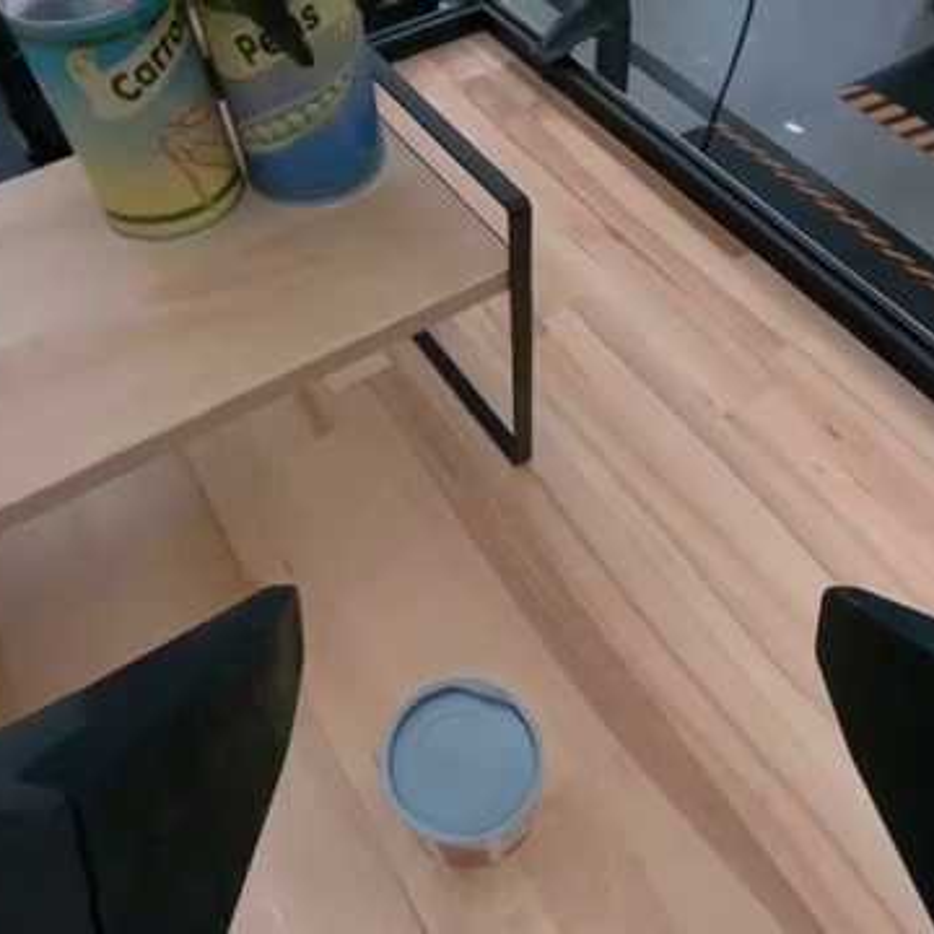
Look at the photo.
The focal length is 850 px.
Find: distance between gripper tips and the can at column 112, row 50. 31.2 cm
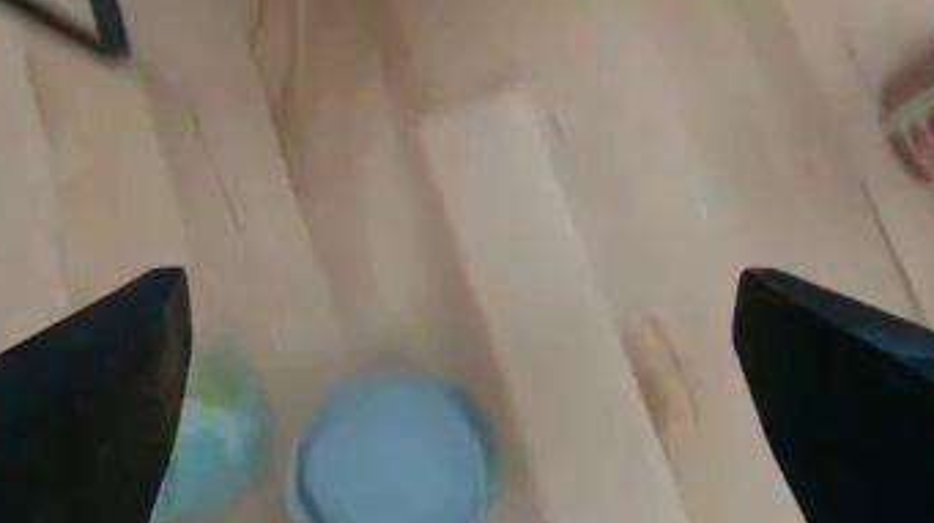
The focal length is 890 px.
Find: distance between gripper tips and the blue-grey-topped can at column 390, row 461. 17.9 cm
